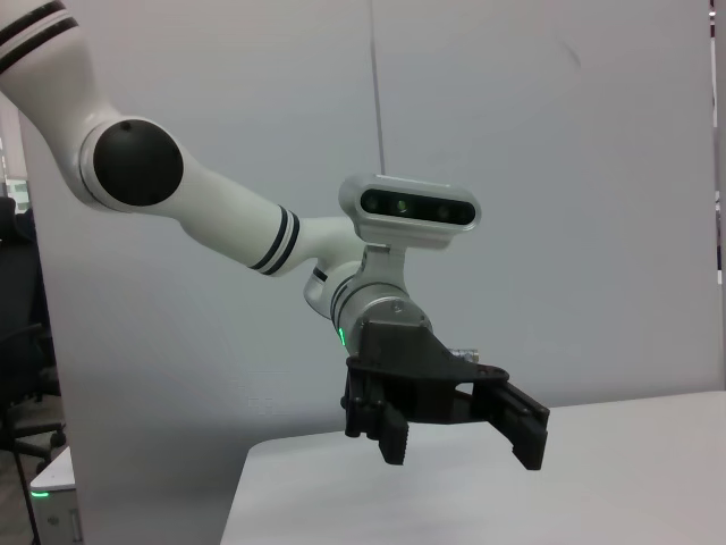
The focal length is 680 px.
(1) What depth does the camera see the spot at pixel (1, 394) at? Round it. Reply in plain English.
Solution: The camera is separated from the spot at pixel (1, 394) by 280 cm.
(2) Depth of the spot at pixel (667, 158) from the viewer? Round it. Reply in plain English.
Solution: The spot at pixel (667, 158) lies at roughly 89 cm from the camera.
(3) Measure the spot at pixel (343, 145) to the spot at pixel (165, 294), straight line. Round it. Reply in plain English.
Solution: Between the spot at pixel (343, 145) and the spot at pixel (165, 294), the distance is 28 cm.
